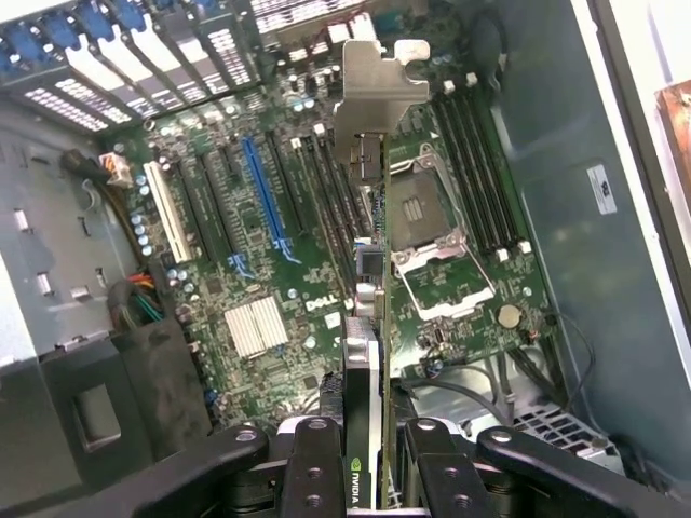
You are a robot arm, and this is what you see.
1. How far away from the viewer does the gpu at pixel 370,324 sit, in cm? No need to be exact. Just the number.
16
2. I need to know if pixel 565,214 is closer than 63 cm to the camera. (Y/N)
Y
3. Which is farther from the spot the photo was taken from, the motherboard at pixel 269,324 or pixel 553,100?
motherboard at pixel 269,324
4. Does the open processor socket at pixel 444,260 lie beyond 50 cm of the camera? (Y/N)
N
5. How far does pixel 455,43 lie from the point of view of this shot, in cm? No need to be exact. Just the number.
37
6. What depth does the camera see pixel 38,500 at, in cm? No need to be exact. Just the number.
22
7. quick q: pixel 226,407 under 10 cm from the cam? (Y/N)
N
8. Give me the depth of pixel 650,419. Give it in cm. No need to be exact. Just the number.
28
